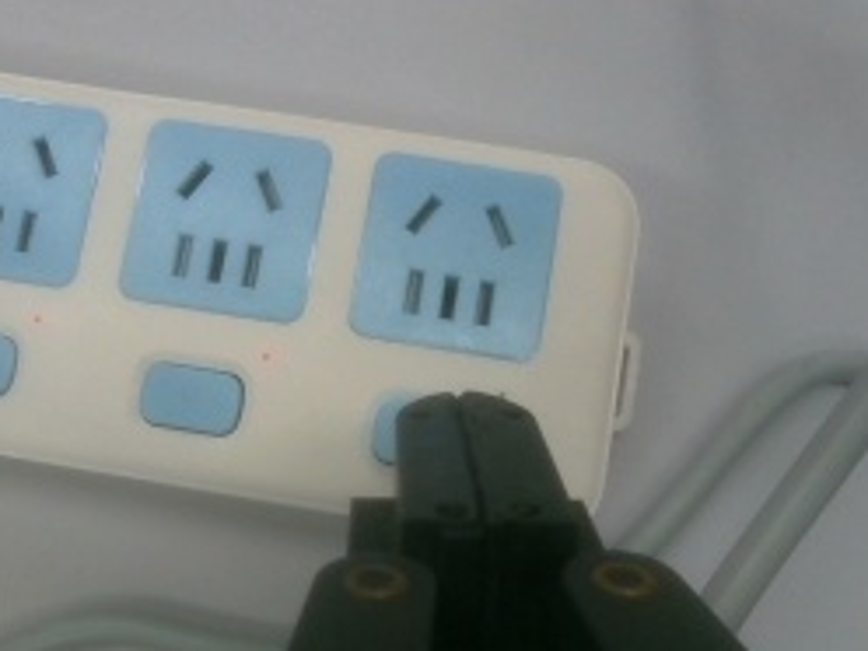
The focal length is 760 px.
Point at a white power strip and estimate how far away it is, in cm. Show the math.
Location: (148, 288)
Opposite edges: (151, 476), (207, 106)
Size in the image = √((207 - 151)² + (476 - 106)²) = 374 px
Actual size ≈ 6.8 cm
Depth = focal length × actual size / size in the image = 760 × 6.8 / 374 = 13.8 cm
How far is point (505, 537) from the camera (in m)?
0.078
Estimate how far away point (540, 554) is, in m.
0.078
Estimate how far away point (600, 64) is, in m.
0.168
